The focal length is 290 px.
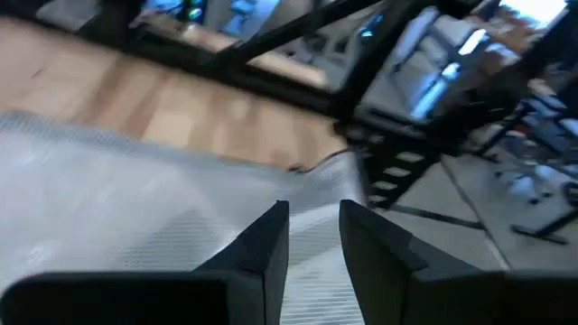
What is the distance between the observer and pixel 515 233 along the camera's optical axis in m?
2.293

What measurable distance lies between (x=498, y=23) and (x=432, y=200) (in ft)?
6.397

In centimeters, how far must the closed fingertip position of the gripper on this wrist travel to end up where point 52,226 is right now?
21.8

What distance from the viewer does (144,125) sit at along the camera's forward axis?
13.26 inches

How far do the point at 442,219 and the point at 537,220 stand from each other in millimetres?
1255

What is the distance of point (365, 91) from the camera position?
1.561 feet

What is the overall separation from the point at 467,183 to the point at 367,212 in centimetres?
295.4

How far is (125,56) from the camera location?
0.414 meters

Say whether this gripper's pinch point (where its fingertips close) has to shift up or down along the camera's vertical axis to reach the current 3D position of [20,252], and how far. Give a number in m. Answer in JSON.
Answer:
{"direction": "down", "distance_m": 0.041}

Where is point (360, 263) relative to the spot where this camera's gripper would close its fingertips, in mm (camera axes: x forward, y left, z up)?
(-27, -10, -9)

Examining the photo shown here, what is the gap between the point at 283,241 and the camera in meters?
0.078

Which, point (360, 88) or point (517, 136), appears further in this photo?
point (517, 136)

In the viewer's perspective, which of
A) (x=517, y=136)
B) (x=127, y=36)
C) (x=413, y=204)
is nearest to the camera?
(x=127, y=36)

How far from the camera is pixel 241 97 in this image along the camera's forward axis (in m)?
0.455

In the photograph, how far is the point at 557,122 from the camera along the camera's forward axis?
2366 mm

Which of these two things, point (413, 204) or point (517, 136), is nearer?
point (413, 204)

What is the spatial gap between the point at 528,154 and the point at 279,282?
3.568 meters

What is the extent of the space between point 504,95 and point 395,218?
1.469 metres

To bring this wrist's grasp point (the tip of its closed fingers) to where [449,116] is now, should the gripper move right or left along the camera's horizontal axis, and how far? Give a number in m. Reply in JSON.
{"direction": "right", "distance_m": 0.296}

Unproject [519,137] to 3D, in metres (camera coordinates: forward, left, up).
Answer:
(3.002, -2.372, 0.285)

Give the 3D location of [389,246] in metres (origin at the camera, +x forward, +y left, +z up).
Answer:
(0.068, -0.023, -0.019)

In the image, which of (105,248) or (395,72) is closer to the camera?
(105,248)

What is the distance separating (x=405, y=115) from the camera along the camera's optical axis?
1.946 ft

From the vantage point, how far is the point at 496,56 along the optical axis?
278.7 centimetres

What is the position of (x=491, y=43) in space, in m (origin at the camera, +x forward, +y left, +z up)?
(2.812, -1.950, 1.180)

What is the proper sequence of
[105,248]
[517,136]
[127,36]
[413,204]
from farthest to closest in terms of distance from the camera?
1. [517,136]
2. [413,204]
3. [127,36]
4. [105,248]

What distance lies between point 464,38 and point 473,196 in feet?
5.666
